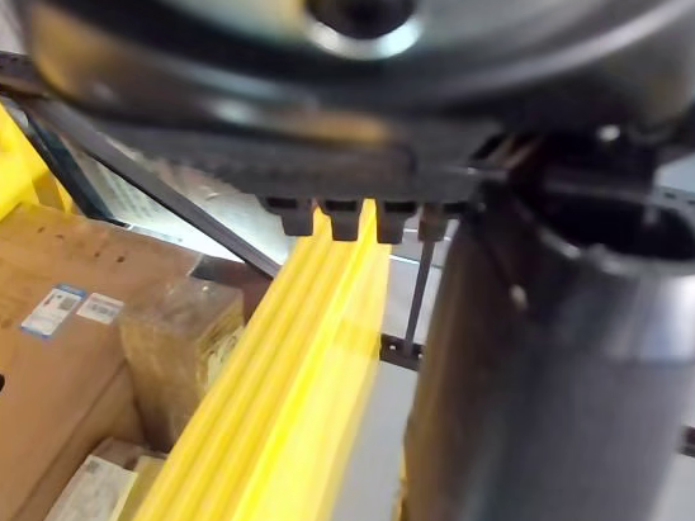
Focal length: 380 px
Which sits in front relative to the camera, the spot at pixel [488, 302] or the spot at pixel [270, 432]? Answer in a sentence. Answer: The spot at pixel [488, 302] is nearer the lens.
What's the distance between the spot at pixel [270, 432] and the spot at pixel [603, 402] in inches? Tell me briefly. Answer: Best guess: 7.1 inches.
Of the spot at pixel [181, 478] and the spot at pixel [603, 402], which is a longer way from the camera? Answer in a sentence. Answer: The spot at pixel [181, 478], it's more distant.
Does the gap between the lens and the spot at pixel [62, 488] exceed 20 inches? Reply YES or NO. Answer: NO.
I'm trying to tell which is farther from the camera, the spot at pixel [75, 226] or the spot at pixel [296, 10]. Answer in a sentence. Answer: The spot at pixel [75, 226] is the farther one.
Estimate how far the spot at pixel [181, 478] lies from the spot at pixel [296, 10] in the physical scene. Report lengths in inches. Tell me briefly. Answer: Just about 8.4 inches.
